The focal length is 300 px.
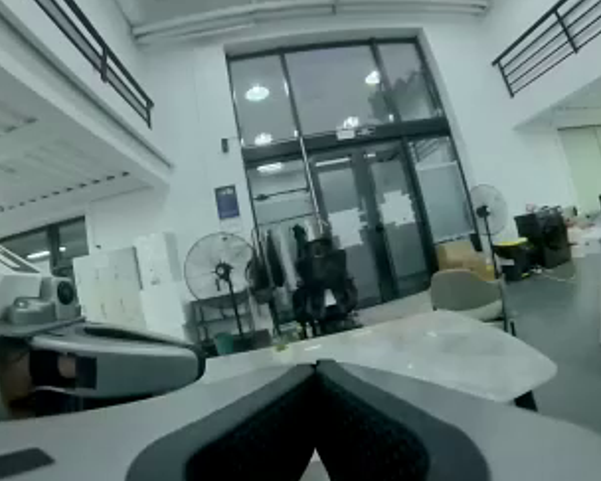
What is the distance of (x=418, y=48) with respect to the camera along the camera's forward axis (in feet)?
15.37

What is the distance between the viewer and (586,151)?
4438 mm

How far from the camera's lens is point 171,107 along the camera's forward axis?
4.05 m

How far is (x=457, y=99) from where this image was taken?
4.35 meters

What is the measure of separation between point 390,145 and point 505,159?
2034 millimetres

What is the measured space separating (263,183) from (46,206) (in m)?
3.31

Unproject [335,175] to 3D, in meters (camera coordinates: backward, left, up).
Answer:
(-4.473, -0.528, 0.998)

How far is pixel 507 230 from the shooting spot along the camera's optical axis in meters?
4.09

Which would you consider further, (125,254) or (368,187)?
(368,187)

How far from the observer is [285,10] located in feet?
12.99

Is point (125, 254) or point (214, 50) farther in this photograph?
point (214, 50)

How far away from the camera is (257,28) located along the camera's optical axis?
4193 millimetres

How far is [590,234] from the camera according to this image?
3430mm

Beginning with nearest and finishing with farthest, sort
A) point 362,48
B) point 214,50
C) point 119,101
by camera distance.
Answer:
point 119,101 → point 214,50 → point 362,48

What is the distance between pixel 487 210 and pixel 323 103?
307.1 cm

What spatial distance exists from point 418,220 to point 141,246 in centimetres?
400.3

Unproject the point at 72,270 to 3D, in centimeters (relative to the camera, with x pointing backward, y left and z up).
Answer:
(-387.0, 338.3, -48.9)

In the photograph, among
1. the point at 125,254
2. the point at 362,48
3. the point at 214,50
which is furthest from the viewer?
the point at 362,48

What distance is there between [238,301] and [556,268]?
452.4 cm

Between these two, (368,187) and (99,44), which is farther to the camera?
(368,187)

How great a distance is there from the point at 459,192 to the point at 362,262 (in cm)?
204.7

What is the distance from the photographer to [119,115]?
246.6 centimetres

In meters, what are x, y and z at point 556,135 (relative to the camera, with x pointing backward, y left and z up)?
(-4.433, -4.940, 1.947)
